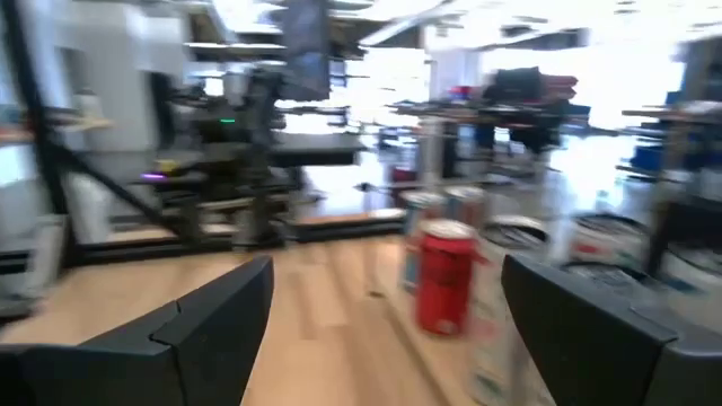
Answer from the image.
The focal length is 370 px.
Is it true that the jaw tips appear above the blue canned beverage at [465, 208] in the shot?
Nope
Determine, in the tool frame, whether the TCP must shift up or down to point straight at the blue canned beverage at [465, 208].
Down
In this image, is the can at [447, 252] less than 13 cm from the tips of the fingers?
Nope
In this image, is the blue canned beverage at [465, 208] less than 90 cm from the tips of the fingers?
Yep
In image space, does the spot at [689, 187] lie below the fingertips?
Nope
